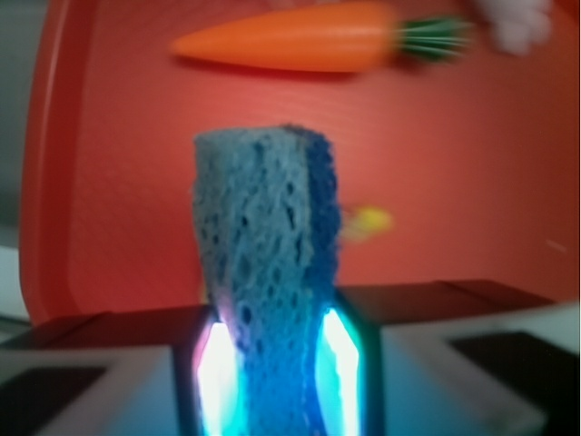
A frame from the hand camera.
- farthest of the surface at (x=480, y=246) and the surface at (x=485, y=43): the surface at (x=480, y=246)
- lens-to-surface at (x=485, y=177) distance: 0.165 m
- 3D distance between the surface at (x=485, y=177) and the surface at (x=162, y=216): 0.181 m
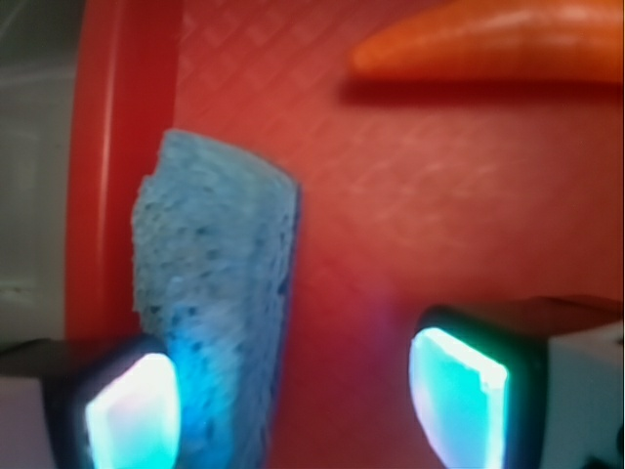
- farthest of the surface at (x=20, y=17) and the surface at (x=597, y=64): the surface at (x=20, y=17)
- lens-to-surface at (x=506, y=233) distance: 0.078 m
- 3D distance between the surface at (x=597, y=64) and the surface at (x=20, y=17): 0.170 m
